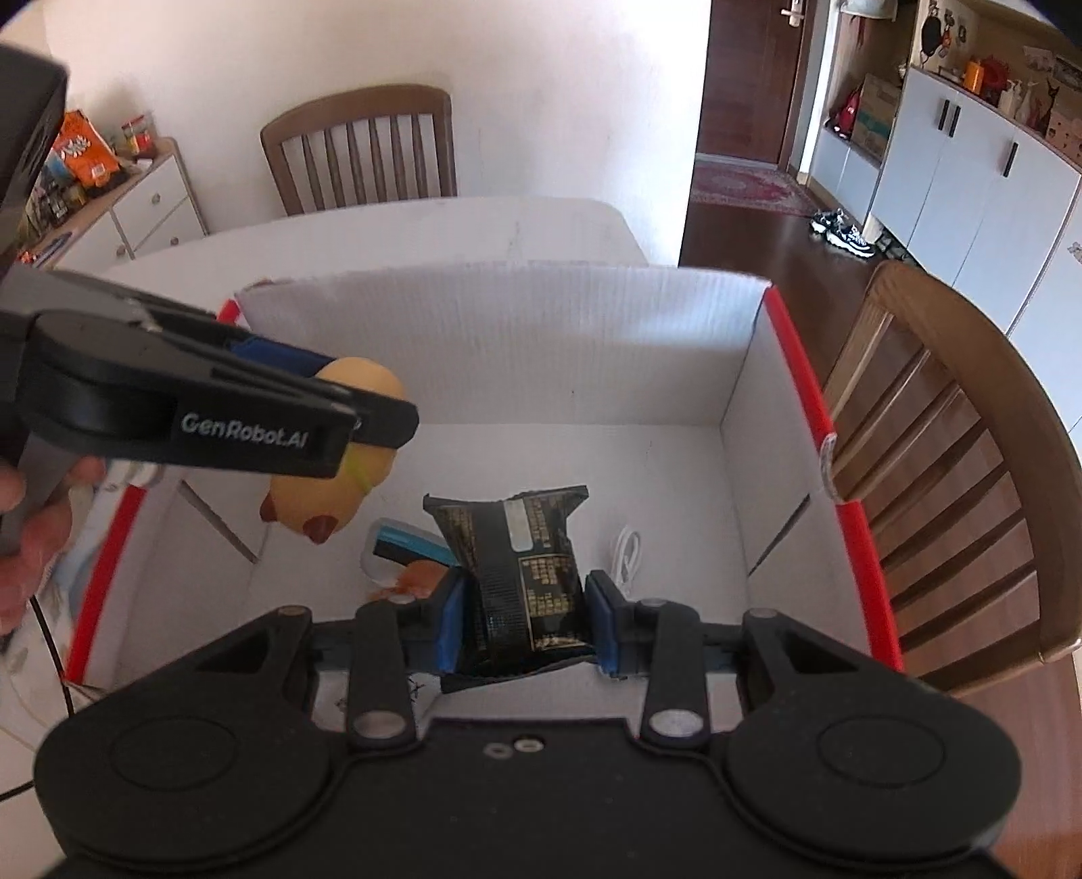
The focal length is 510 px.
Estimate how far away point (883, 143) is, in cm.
147.9
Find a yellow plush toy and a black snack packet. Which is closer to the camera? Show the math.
Yellow plush toy: pixel (313, 508), depth ≈ 17.0 cm
Black snack packet: pixel (527, 606), depth ≈ 12.5 cm
Comparison: 12.5 < 17.0
Closer: black snack packet
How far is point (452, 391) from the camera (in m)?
0.281
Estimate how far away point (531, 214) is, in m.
0.462
